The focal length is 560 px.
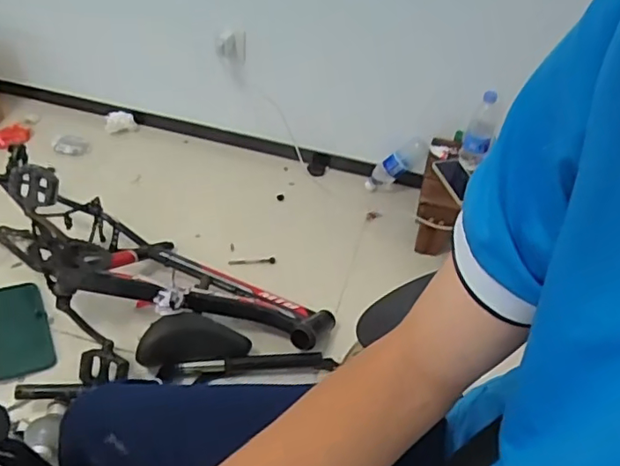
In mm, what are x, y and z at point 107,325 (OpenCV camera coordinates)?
(-449, 206, 1251)

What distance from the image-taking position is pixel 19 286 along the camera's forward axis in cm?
128.8

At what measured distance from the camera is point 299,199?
1585 millimetres

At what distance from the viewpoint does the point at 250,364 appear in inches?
46.10

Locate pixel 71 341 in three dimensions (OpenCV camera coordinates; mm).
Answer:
(-509, 232, 1202)

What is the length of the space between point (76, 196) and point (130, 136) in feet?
1.040

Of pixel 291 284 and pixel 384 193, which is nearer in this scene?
pixel 291 284

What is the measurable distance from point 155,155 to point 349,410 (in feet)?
4.651

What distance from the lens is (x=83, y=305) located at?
121.7cm

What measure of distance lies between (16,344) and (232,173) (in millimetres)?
710

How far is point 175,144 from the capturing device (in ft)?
5.647

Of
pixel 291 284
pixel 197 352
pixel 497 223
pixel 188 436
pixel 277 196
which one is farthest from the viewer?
pixel 277 196

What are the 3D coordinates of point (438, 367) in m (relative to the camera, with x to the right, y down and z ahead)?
(0.083, 0.087, 0.362)

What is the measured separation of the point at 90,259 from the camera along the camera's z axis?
1.164m

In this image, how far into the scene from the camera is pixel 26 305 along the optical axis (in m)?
1.240

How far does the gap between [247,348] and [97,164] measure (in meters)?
0.748

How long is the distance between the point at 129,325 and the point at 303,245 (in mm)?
479

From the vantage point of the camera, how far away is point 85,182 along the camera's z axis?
1507 millimetres

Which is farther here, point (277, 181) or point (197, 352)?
point (277, 181)

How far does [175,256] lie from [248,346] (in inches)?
11.88

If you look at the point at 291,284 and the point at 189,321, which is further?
the point at 291,284

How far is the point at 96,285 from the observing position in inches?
44.58

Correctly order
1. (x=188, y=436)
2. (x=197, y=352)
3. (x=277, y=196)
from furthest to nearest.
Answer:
(x=277, y=196) > (x=197, y=352) > (x=188, y=436)
